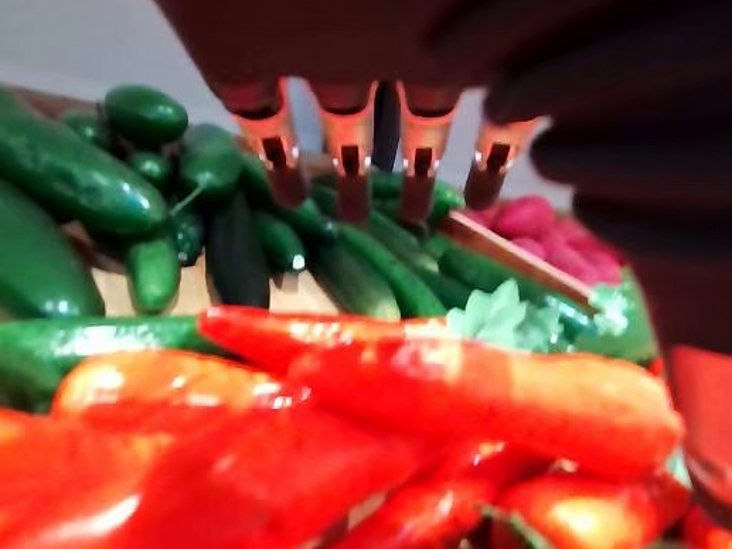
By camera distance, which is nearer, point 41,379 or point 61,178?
point 41,379

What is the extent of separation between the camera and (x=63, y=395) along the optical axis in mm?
108

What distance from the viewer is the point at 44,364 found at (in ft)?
0.424

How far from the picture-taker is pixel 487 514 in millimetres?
108

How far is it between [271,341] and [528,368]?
7.5cm

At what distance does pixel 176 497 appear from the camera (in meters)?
0.079

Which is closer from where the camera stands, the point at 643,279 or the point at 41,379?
the point at 643,279

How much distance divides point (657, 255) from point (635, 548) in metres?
0.089

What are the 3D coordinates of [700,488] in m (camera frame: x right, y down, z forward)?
(0.061, 0.039, 0.071)

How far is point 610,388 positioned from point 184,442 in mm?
101

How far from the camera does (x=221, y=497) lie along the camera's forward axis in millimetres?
80

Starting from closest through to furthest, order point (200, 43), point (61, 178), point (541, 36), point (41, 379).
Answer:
point (541, 36)
point (200, 43)
point (41, 379)
point (61, 178)

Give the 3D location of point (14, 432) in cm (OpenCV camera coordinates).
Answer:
(-6.9, 3.1, 8.8)

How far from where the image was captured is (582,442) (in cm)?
9.9

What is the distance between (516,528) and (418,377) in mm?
49

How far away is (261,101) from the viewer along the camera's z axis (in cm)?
11.8

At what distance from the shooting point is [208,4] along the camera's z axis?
0.214 feet

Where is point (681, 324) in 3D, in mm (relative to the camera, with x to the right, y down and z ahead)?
(45, 7, 58)

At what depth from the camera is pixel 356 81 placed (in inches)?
2.80

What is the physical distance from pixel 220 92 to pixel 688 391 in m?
0.111

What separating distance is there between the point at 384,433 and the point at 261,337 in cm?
5.3

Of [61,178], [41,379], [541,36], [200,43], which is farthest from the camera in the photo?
[61,178]
